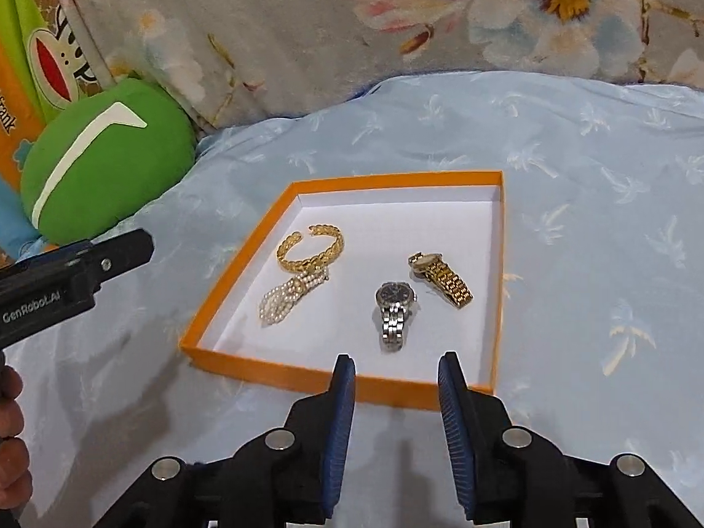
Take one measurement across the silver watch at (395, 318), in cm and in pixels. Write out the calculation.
Physical size ≈ 4.4 cm
Edges: (395, 282), (395, 350)
Apparent size = 350 - 282 = 68 px
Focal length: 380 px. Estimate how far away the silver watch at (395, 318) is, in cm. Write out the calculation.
Depth = focal length * physical size / apparent size = 380 * 4.4 / 68 = 24.6 cm
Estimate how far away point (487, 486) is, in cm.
6.7
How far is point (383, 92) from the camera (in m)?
0.468
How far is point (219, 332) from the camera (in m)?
0.273
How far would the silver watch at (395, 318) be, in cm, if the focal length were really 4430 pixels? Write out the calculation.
Depth = focal length * physical size / apparent size = 4430 * 4.4 / 68 = 286.6 cm
